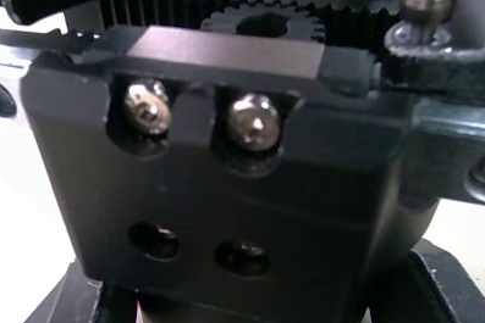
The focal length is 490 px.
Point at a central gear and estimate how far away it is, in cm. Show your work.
Location: (270, 21)
Edges: (212, 15), (323, 26)
Apparent span = √((323 - 212)² + (26 - 15)²) = 112 px
Real span ≈ 1.4 cm
Depth = focal length · real span / apparent span = 490 · 1.4 / 112 = 6.1 cm
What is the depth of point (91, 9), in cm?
6.7
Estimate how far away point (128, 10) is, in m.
0.07
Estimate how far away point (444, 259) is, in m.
0.07
